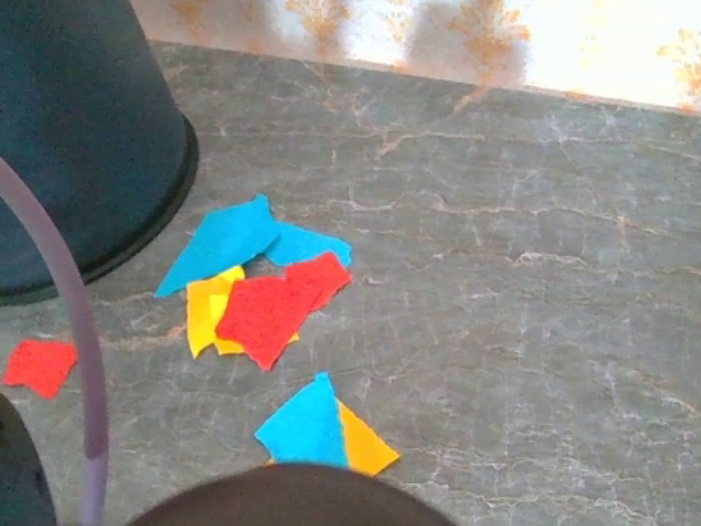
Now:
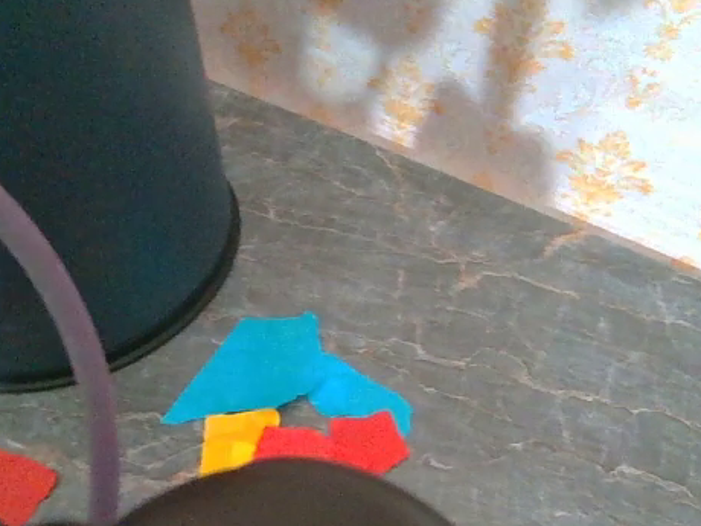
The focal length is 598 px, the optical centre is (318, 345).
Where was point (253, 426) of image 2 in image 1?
[225, 283]
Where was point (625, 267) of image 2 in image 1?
[524, 107]
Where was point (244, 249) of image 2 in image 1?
[203, 162]
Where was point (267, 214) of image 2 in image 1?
[219, 132]
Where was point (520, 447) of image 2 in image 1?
[441, 256]
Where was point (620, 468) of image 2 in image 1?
[524, 255]
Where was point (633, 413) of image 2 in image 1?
[534, 214]
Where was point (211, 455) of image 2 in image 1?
[194, 311]
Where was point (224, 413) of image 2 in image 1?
[201, 279]
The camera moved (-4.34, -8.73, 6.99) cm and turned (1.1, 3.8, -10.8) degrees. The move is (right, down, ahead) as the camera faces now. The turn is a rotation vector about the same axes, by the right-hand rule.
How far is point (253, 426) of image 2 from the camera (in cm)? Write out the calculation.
In image 1: (225, 283)
Lens distortion: small
Without the rotation = (225, 283) rotated by (-1.1, -3.8, 10.8) degrees = (197, 274)
Shift in y = 274 - 426 = -152 px
Pixels from centre = 274 - 345 = -71 px
Depth = (focal length × move down - pixels from centre × move ahead) / shift = (598 × (-8.73) - (-71) × 6.99) / (-152) = (-5220.54 - (-496.29)) / (-152) = -4724.25 / (-152) = 31.1 cm
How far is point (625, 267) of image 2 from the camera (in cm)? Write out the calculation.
In image 1: (524, 107)
Lens distortion: small
Without the rotation = (524, 107) rotated by (-1.1, -3.8, 10.8) degrees = (518, 163)
Shift in x = 518 - 625 = -107 px
Pixels from centre = 518 - 318 = 200 px
Depth = (focal length × move right - pixels from centre × move ahead) / shift = (598 × (-4.34) - 200 × 6.99) / (-107) = (-2595.32 - 1398) / (-107) = -3993.32 / (-107) = 37.3 cm
